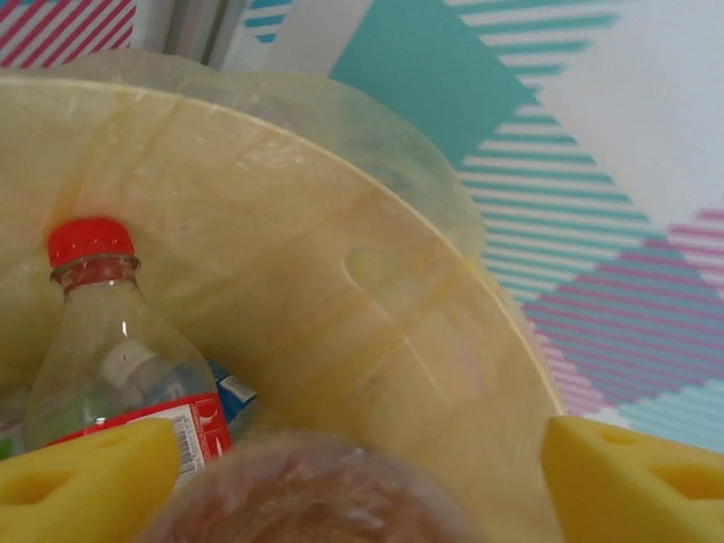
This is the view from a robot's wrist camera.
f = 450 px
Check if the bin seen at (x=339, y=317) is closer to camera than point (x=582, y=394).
Yes.

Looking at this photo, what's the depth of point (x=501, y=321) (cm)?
18.3cm.

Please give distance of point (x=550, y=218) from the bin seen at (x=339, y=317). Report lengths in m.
0.120m.

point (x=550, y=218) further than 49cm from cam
No.

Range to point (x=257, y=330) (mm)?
255mm.

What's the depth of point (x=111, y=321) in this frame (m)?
0.162m.

